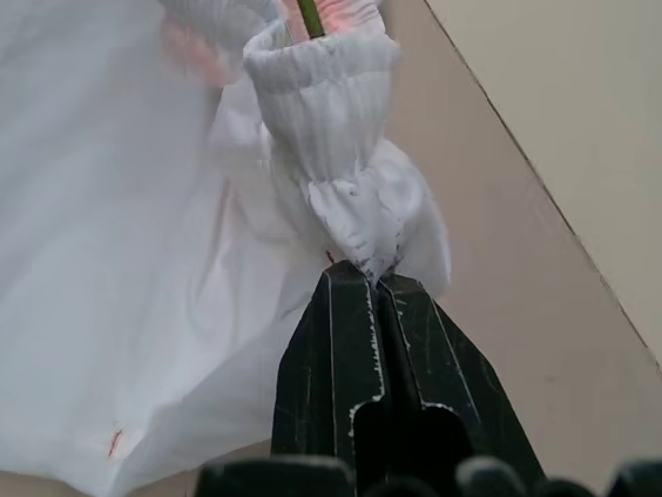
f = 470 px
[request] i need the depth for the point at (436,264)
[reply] 0.099 metres.
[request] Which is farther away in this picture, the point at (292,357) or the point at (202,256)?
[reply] My answer is the point at (202,256).
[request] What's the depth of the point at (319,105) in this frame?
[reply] The camera is 0.084 metres from the point at (319,105).
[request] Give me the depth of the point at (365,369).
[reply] Maybe 0.062 metres.
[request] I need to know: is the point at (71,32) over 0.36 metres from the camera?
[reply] no
